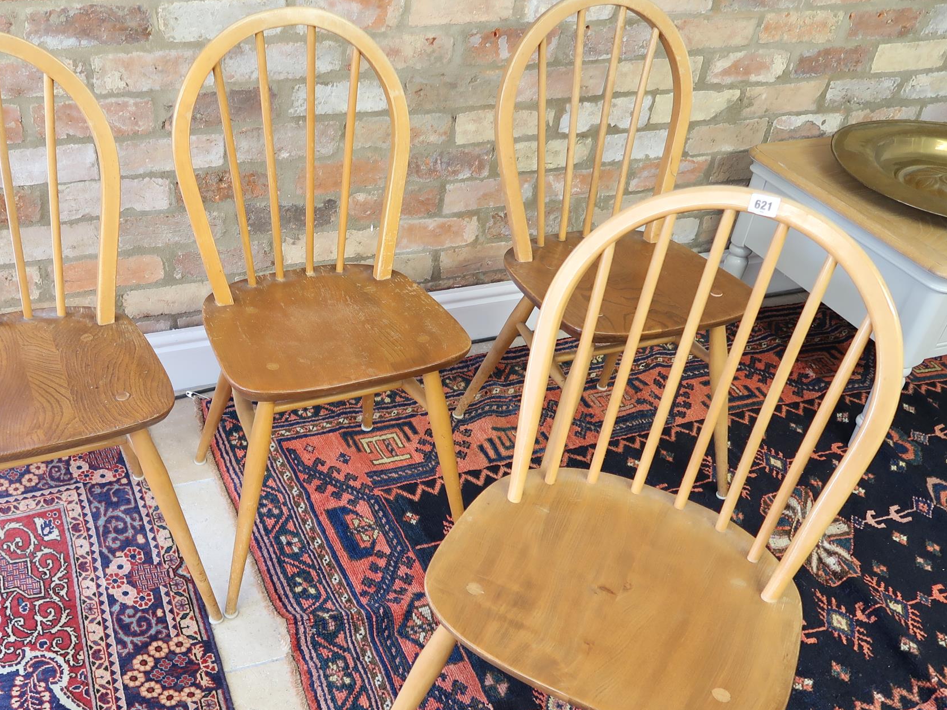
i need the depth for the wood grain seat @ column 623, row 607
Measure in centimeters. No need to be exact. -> 118
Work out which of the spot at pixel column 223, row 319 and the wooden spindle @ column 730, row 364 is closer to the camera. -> wooden spindle @ column 730, row 364
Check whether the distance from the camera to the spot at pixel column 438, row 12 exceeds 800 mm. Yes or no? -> Yes.
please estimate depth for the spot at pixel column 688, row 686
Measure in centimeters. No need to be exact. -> 110
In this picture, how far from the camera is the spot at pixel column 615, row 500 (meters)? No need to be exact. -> 1.32
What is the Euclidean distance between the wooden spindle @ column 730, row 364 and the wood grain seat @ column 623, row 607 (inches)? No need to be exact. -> 12
